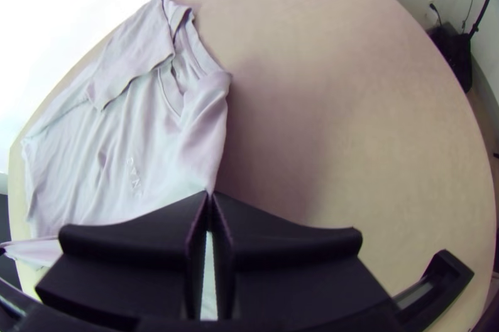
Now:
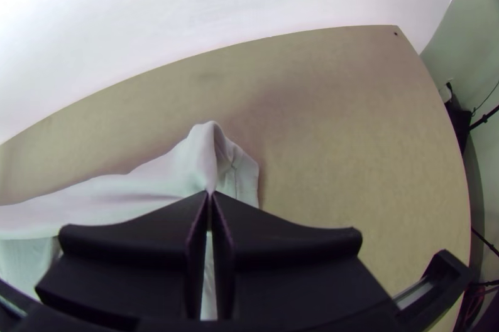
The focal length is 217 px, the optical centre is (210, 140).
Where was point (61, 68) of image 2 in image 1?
[79, 27]
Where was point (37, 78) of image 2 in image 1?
[63, 38]
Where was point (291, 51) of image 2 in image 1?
out of view
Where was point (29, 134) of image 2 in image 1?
[58, 86]
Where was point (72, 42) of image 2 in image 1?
[85, 6]
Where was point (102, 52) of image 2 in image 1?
[105, 8]
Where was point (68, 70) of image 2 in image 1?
[85, 27]
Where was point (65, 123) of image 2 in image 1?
[85, 62]
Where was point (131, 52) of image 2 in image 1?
[124, 4]
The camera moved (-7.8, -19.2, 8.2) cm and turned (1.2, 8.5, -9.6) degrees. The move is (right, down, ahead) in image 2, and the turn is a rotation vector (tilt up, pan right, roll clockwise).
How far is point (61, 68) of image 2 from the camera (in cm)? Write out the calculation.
In image 1: (79, 27)
Lens distortion: too large to triangulate
Estimated depth ≈ 25.4 cm
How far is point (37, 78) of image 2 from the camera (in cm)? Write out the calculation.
In image 1: (63, 38)
Lens distortion: too large to triangulate
Estimated depth ≈ 25.2 cm
